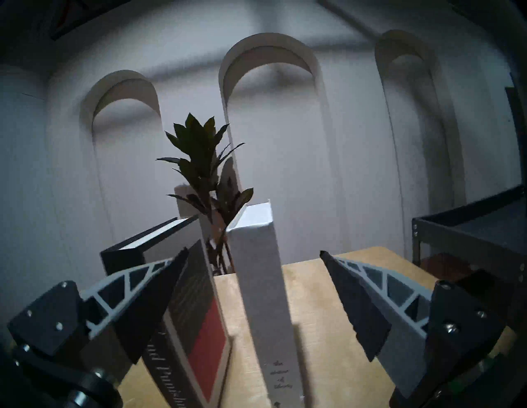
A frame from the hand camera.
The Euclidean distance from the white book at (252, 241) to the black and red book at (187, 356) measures 16.1 cm.
